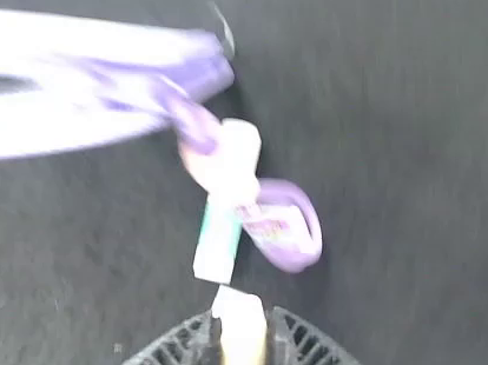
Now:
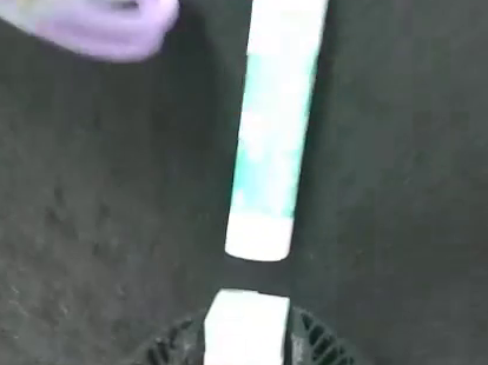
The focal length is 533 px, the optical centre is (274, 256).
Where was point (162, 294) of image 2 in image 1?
[152, 296]
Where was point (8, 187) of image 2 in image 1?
[61, 221]
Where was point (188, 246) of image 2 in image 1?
[173, 265]
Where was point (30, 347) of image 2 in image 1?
[55, 331]
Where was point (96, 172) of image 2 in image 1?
[120, 214]
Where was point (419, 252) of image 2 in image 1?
[318, 275]
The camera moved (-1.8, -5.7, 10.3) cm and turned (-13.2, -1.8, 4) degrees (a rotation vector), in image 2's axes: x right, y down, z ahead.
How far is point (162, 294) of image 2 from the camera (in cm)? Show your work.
Match in image 1: (152, 296)
Lens distortion: small
Corrected for the turn = (152, 296) rotated by (13.2, 1.8, -4) degrees = (167, 181)
Shift in y = 181 − 294 = -113 px
Pixels from centre = 181 − 256 = -75 px
Depth = (focal length × move down − pixels from centre × move ahead) ÷ shift = (533 × (-5.7) − (-75) × 10.3) ÷ (-113) = (-3038.1 − (-772.5)) ÷ (-113) = -2265.6 ÷ (-113) = 20.0 cm
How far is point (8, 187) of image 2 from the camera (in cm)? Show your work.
Match in image 1: (61, 221)
Lens distortion: small
Corrected for the turn = (61, 221) rotated by (13.2, 1.8, -4) degrees = (66, 110)
Shift in y = 110 − 187 = -77 px
Pixels from centre = 110 − 256 = -146 px
Depth = (focal length × move down − pixels from centre × move ahead) ÷ shift = (533 × (-5.7) − (-146) × 10.3) ÷ (-77) = (-3038.1 − (-1503.8)) ÷ (-77) = -1534.3 ÷ (-77) = 19.9 cm
